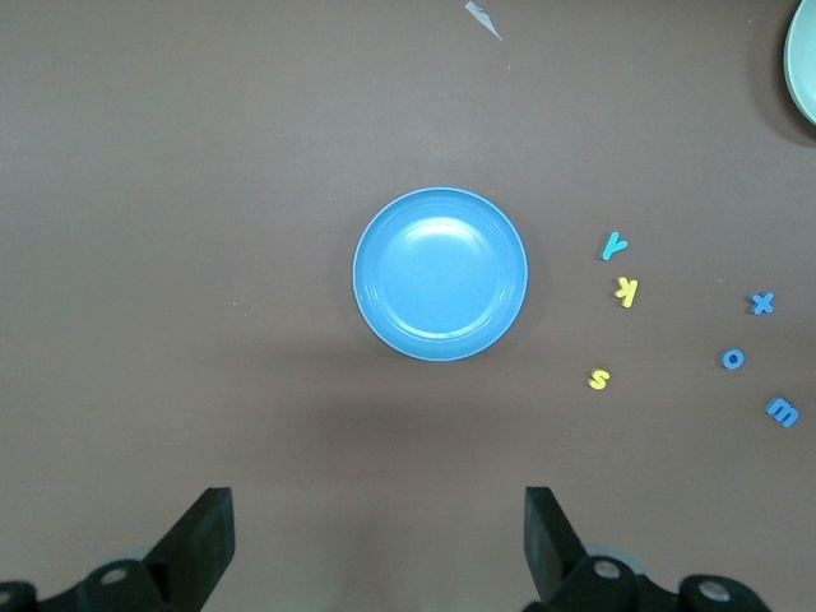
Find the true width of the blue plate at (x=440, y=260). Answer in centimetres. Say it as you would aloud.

Twenty centimetres

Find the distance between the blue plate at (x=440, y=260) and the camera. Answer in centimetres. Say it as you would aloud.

Fifty-seven centimetres

